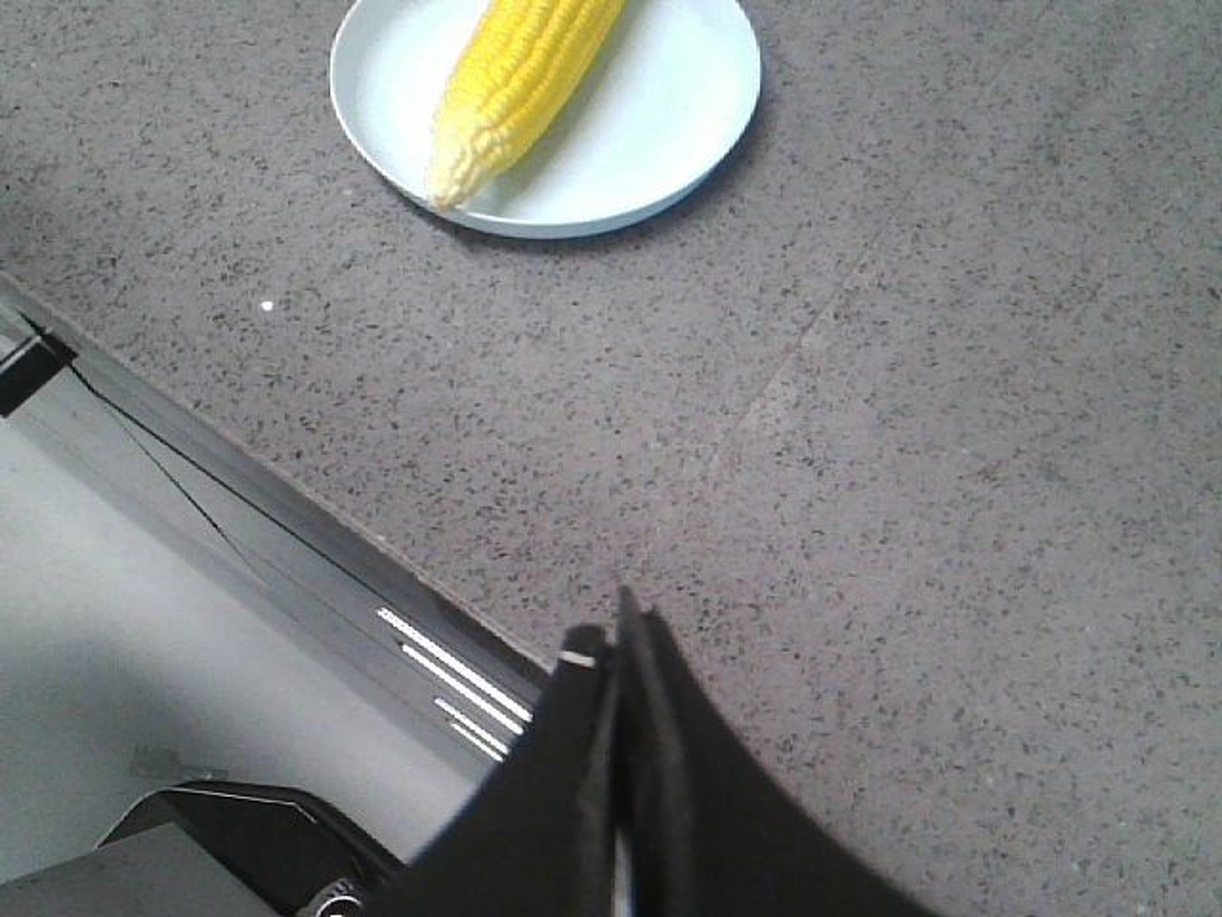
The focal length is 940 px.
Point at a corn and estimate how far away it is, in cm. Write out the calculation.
Position in the image: (531, 48)
Opposite edges: (457, 64), (553, 117)
Size in the image = sqrt((553 - 457)**2 + (117 - 64)**2) = 110 px
Real size ~ 4.2 cm
Depth = focal length * real size / size in the image = 940 * 4.2 / 110 = 35.9 cm
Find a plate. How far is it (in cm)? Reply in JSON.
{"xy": [663, 104], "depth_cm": 42.2}
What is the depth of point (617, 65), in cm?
43.2
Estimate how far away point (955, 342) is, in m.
0.37
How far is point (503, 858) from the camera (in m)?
0.07
